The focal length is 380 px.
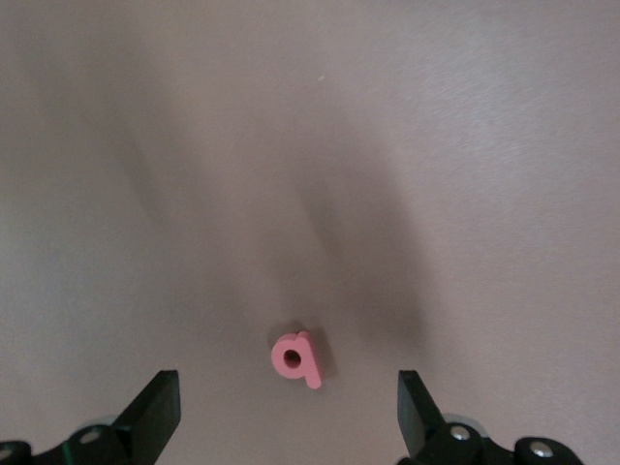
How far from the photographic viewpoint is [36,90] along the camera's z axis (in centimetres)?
21.4

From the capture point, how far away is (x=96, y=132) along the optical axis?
21.2cm

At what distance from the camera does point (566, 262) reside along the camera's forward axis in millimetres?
179

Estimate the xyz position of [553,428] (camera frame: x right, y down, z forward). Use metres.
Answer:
(0.127, 0.101, 0.197)

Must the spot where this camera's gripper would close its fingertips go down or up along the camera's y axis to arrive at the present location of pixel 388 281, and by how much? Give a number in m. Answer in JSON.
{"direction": "up", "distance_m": 0.039}

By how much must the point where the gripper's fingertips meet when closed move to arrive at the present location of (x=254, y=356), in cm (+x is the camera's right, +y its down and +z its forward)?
(-2.4, 0.9, 5.8)

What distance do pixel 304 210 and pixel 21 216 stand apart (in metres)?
0.182

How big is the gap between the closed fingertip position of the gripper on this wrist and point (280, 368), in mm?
49

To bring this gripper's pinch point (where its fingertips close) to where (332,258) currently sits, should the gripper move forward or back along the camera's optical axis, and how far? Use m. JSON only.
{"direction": "forward", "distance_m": 0.036}

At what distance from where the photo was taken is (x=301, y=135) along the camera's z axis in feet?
0.624

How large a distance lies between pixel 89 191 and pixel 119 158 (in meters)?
0.030

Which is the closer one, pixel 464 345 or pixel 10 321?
pixel 464 345

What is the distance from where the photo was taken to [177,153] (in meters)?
0.205

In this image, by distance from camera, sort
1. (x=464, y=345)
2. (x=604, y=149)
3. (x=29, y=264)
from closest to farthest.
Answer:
(x=604, y=149)
(x=464, y=345)
(x=29, y=264)

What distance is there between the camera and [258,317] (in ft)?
0.710

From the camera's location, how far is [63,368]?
254mm

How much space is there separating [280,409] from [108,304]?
125 millimetres

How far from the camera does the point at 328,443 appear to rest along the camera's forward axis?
22.5 cm

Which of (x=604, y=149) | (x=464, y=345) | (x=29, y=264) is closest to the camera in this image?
(x=604, y=149)

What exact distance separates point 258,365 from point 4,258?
0.182 metres

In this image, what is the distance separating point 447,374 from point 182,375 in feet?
0.520

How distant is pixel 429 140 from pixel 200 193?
123mm

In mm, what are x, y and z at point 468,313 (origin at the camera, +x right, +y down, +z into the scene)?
(80, 39, 193)

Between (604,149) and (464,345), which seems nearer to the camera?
(604,149)

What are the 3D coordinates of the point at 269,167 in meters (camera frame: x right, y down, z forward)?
(-0.023, -0.036, 0.197)

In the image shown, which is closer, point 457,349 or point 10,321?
point 457,349

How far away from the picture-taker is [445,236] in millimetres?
187
